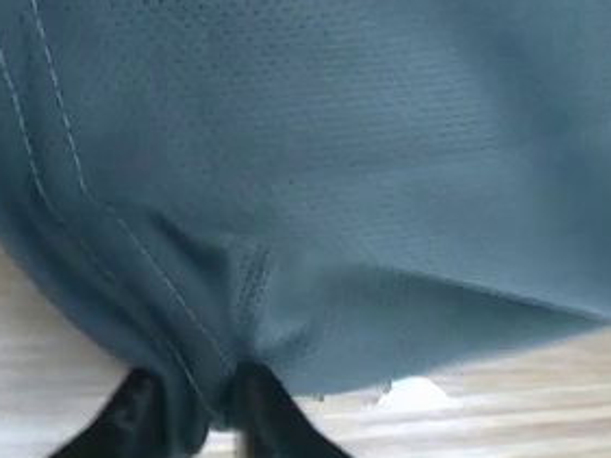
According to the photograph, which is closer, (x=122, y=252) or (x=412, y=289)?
(x=122, y=252)

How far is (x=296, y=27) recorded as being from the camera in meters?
0.123

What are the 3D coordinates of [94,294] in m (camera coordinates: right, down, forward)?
(-0.033, 0.010, 0.132)

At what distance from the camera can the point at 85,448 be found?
0.323 ft

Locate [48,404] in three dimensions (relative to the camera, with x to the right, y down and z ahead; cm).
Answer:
(-4.5, 3.1, 14.3)

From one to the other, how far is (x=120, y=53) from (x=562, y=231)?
0.089 m

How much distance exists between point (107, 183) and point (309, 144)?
0.031 meters

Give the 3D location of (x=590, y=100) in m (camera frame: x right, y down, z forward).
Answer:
(0.048, -0.022, 0.151)

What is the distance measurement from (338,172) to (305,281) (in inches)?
0.86

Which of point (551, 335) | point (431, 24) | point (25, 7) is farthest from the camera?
point (551, 335)

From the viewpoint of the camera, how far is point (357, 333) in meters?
0.157

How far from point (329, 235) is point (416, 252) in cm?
1.8

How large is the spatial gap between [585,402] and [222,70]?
12.8 cm

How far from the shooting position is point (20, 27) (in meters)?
0.112

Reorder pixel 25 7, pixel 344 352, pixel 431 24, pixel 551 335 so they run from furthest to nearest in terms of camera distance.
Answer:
1. pixel 551 335
2. pixel 344 352
3. pixel 431 24
4. pixel 25 7

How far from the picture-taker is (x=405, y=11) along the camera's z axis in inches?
5.06

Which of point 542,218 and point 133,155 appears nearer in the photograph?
point 133,155

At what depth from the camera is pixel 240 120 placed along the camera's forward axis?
4.99 inches

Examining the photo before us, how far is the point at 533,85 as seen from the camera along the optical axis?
14.5cm

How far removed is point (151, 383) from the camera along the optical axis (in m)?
0.130

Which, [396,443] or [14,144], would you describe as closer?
[14,144]

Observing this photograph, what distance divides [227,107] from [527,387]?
10.4cm

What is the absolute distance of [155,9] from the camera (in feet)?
0.380
